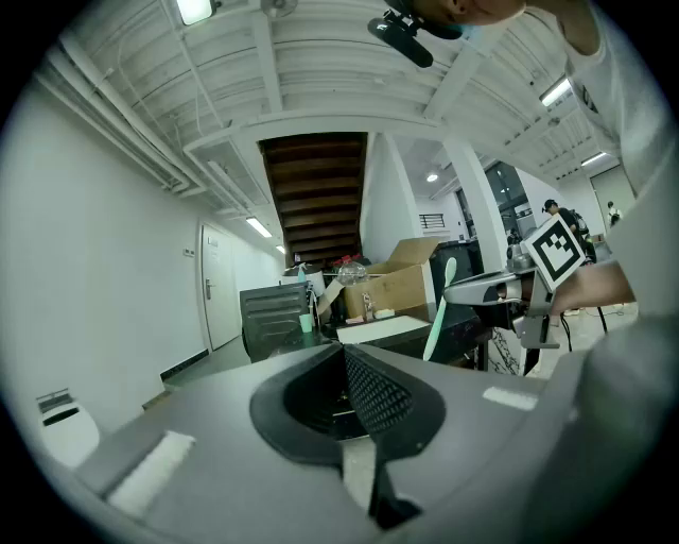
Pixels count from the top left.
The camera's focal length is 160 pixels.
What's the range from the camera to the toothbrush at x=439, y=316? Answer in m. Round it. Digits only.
0.2
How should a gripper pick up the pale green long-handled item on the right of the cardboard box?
Close gently around the middle of its slim handle and lift it steadily, keeping clear of the other gripper beside it.
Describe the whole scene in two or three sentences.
A wide fisheye view shows a white-walled indoor space with exposed pipes and beams on the ceiling and a dark staircase seen from below. A cluttered area in the middle holds an open cardboard box and other items, while a person on the right holds a gripper device with a black-and-white square marker. More people are visible in the background on the right.
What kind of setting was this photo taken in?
It was taken indoors, in a white-walled workspace with exposed ceiling pipes and fluorescent-style lights.
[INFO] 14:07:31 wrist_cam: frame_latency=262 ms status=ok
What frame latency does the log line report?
262 ms
